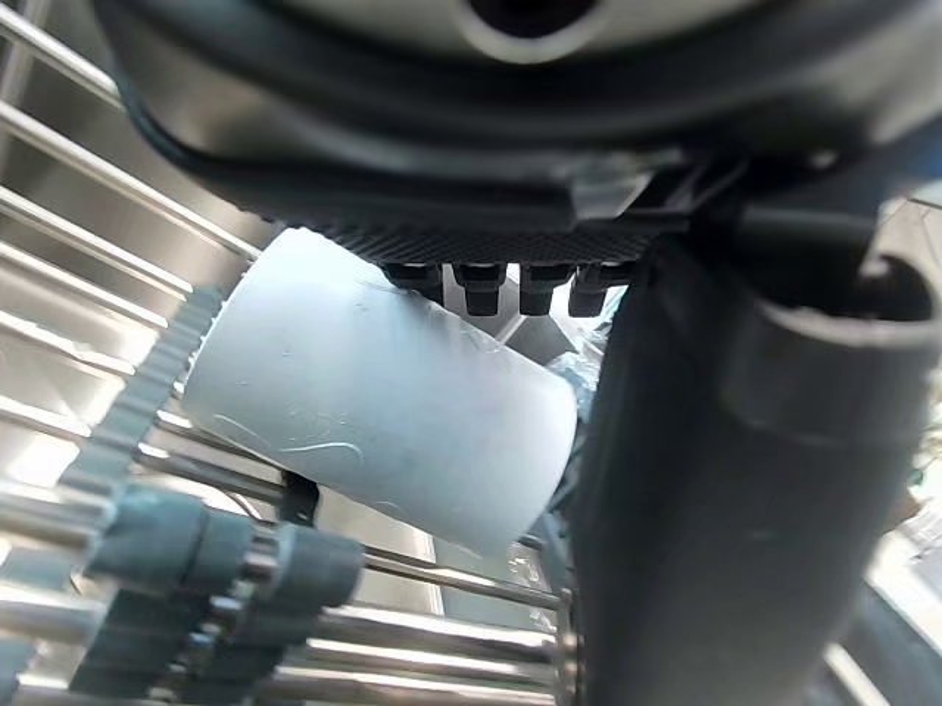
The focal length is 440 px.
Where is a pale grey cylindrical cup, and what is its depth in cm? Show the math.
Location: (383, 427)
Endpoints: (221, 312), (555, 487)
Size in the image = √((555 - 221)² + (487 - 312)²) = 377 px
Physical size ≈ 9.9 cm
Distance from the camera = focal length × physical size / size in the image = 440 × 9.9 / 377 = 11.6 cm
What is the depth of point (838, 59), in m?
0.036
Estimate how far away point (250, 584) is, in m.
0.070
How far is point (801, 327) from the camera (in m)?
0.042
